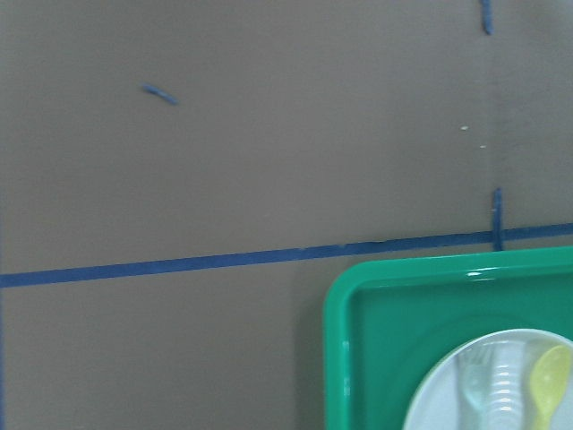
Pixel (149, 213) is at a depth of three hundred thirty-four millimetres.
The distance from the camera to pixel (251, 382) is three hundred thirty-eight millimetres.
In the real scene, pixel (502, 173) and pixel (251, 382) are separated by two hundred seventy-six millimetres, point to point.
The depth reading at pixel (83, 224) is three hundred twenty-nine millimetres.
